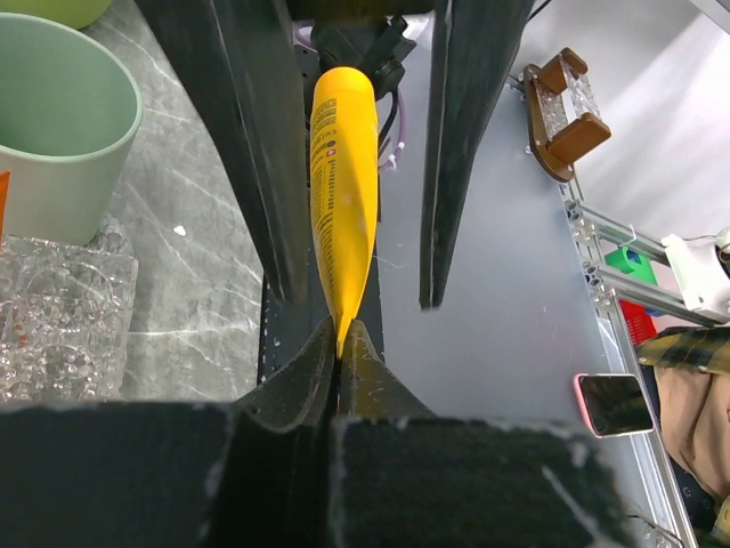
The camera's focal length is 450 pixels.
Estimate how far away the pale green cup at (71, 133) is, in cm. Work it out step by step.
True size ≈ 12.7 cm
Endpoints: (71, 30), (71, 243)
Size in the image = 243 − 30 = 213 px
Depth = focal length × true size ÷ size in the image = 450 × 12.7 ÷ 213 = 26.8 cm
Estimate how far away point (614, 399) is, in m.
0.574
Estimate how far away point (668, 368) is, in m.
0.842
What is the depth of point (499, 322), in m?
0.524
